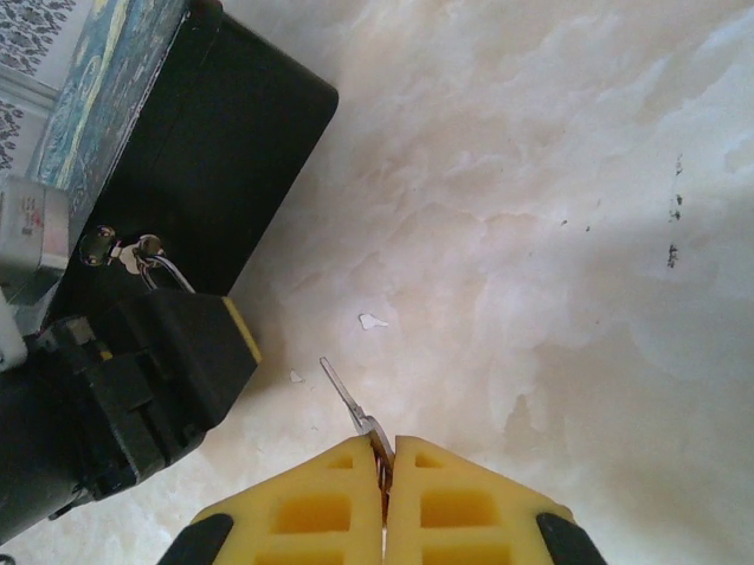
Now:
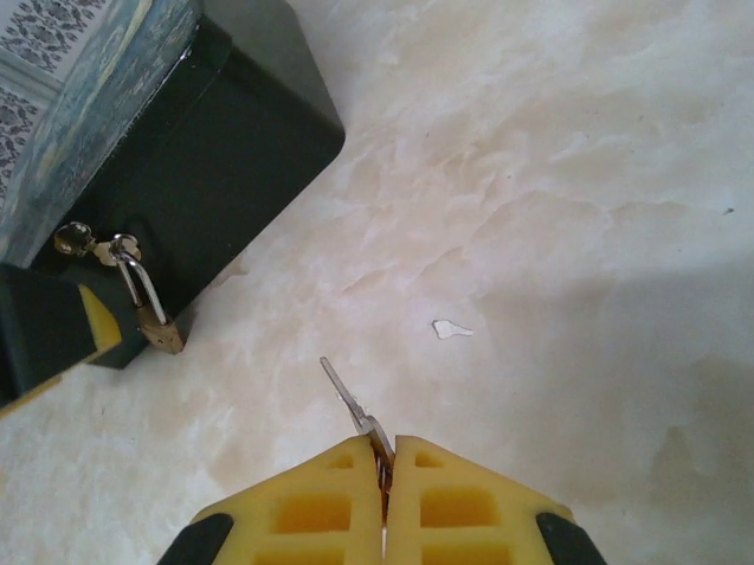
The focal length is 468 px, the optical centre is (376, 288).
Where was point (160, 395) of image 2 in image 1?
hidden
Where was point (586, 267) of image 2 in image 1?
[467, 268]
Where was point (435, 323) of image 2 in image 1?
[360, 317]
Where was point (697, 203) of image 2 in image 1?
[544, 214]
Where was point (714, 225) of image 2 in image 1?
[554, 233]
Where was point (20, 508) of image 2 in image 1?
hidden
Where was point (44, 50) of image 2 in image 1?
[22, 54]
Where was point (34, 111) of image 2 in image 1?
[21, 115]
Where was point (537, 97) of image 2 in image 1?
[437, 118]
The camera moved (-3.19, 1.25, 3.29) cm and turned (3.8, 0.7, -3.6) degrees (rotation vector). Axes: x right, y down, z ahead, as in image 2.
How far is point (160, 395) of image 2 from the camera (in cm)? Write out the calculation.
Match in image 1: hidden, so can't triangulate
Estimated depth ~ 28.3 cm
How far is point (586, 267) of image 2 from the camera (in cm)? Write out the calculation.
Match in image 1: (467, 268)
Lens distortion: small
With the camera's turn undone = (467, 268) rotated by (-3.8, -0.7, 3.6) degrees = (461, 305)
Parallax in x = 461 - 586 = -125 px
Pixels from centre = 461 - 376 = 85 px
Depth = (focal length * move right - pixels from centre * move ahead) / parallax = (468 * (-3.19) - 85 * 3.29) / (-125) = (-1492.92 - 279.65) / (-125) = -1772.57 / (-125) = 14.2 cm
